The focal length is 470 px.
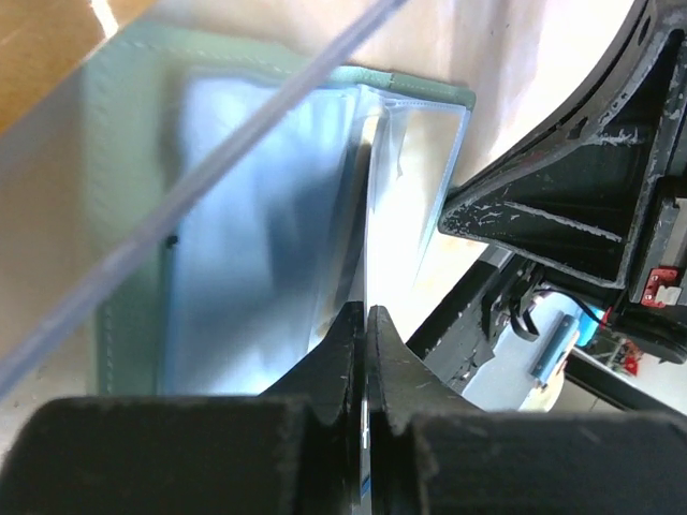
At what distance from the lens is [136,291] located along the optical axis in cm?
12.0

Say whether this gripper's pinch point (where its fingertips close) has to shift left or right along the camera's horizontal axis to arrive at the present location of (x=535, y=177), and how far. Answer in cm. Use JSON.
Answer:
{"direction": "right", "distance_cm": 6.6}

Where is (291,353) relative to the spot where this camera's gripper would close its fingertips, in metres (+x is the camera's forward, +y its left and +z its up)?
(0.034, 0.027, -0.018)

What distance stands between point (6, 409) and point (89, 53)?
0.081 metres

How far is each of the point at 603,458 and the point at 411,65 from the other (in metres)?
0.147

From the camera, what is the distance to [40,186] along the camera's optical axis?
0.092m

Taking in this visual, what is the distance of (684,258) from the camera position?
0.483 feet

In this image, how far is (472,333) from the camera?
1.139 ft

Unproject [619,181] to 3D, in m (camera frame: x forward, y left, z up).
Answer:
(0.158, -0.097, 0.027)

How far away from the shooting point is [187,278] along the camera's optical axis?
0.130 metres

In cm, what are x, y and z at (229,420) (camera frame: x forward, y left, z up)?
(3.3, 0.8, -1.2)

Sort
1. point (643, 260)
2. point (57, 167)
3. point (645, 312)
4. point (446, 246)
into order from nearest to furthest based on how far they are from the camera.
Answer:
point (57, 167) → point (643, 260) → point (446, 246) → point (645, 312)

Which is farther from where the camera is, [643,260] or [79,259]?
[643,260]

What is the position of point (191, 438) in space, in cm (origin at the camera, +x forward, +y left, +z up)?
(3.3, 1.1, -1.3)

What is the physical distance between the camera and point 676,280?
15.2cm

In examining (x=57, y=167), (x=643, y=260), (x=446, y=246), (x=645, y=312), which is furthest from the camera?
(x=645, y=312)

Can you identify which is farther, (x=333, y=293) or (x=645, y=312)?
(x=645, y=312)

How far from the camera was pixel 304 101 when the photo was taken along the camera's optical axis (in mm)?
130

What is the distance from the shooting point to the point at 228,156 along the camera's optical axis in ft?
0.397

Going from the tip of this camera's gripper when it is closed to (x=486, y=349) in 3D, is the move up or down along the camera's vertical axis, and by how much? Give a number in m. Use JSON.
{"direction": "down", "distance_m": 0.056}

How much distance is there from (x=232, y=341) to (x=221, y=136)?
71 millimetres

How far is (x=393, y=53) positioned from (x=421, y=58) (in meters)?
0.016

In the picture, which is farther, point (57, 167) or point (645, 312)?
point (645, 312)

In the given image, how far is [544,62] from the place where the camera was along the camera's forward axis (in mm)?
237

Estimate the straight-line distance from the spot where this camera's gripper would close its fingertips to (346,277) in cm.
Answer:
3.8

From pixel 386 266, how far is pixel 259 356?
0.068m

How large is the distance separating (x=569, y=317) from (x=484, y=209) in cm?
55.8
